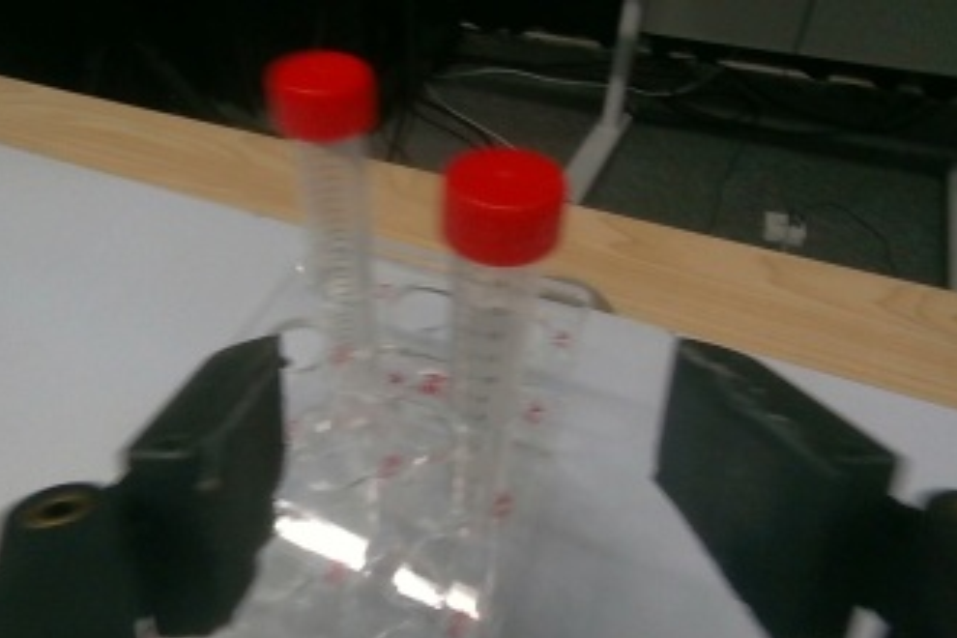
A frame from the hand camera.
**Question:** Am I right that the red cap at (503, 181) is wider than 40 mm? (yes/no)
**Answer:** No

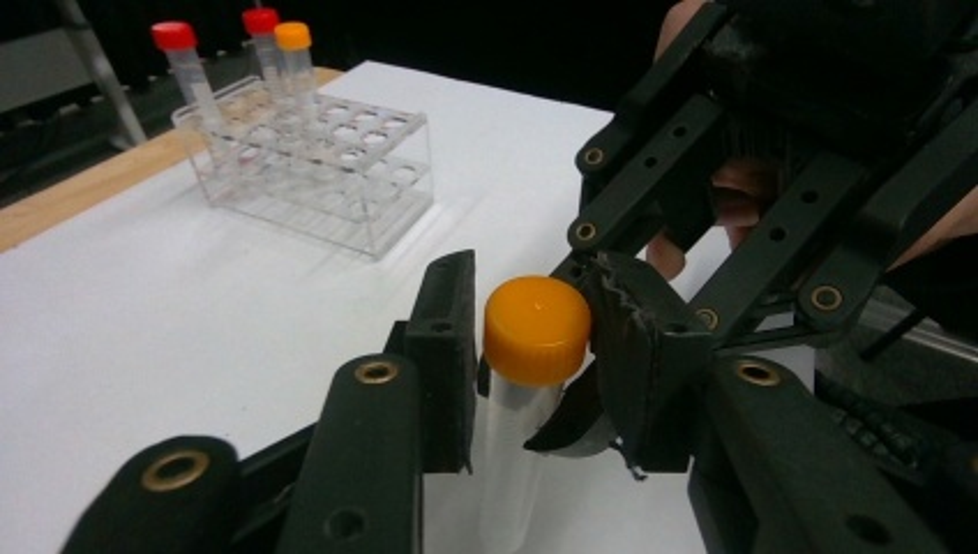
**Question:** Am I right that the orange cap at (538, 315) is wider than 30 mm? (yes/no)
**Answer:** No

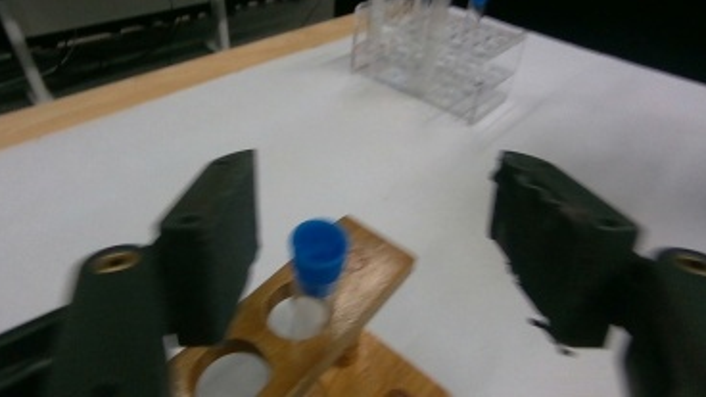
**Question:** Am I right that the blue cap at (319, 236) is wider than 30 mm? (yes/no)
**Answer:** No

